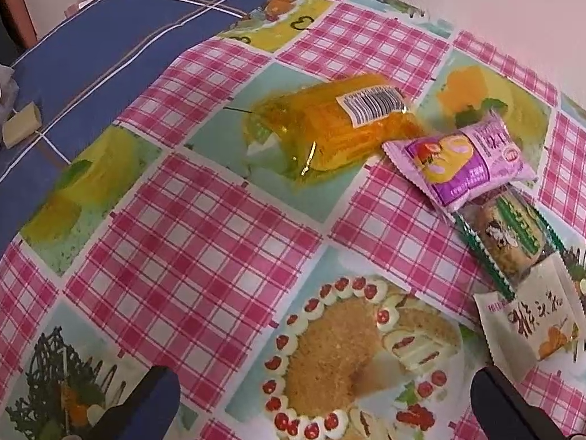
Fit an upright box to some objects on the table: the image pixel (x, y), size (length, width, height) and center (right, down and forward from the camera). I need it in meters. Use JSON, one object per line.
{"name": "orange plastic package", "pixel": [324, 128], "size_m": [0.084, 0.081, 0.042], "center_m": [0.026, -0.074, 0.224]}
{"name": "green snack packet", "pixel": [506, 235], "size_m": [0.068, 0.061, 0.025], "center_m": [0.136, 0.007, 0.195]}
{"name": "purple snack packet", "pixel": [452, 170], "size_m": [0.087, 0.057, 0.037], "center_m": [0.107, -0.037, 0.211]}

